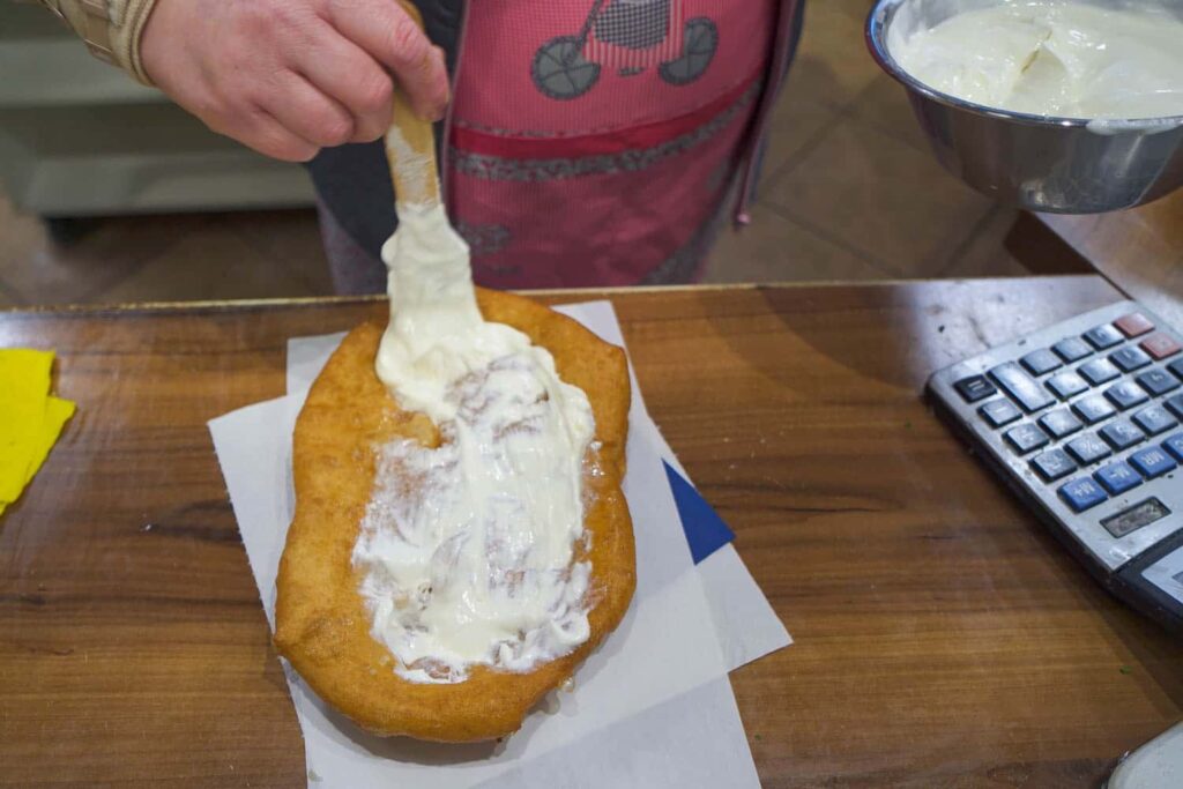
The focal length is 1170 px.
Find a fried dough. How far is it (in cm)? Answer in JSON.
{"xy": [342, 510], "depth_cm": 58.1}
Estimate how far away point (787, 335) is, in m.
0.687
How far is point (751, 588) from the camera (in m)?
0.589
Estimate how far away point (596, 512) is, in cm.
58.7
